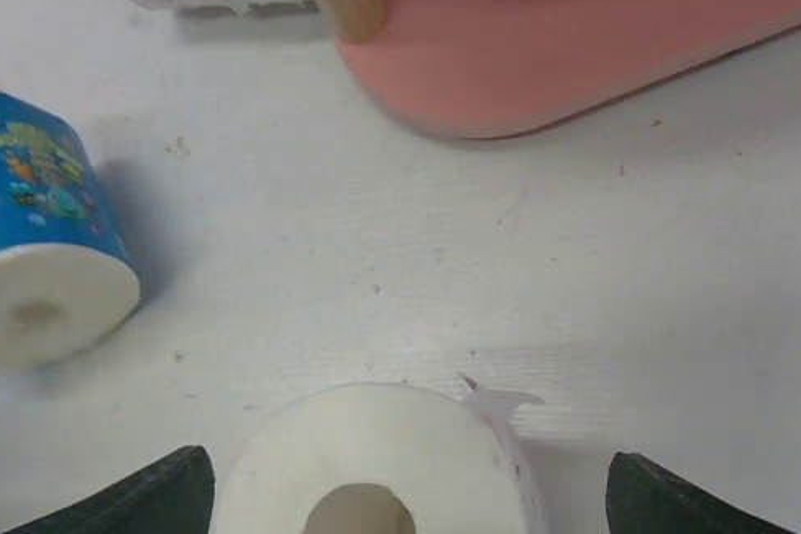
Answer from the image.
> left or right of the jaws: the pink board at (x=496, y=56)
right
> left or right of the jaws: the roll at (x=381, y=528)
left
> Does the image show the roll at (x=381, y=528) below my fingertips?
yes
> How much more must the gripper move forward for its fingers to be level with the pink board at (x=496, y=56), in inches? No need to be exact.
10
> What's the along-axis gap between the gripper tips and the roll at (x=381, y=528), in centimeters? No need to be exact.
3
